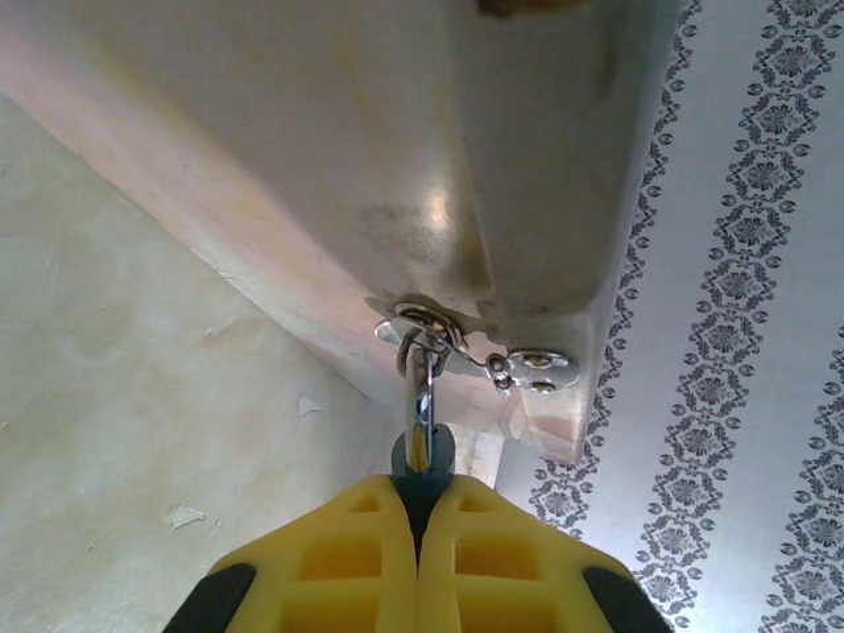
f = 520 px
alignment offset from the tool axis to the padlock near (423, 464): Right 1mm and up 10mm
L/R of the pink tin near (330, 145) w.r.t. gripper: Left
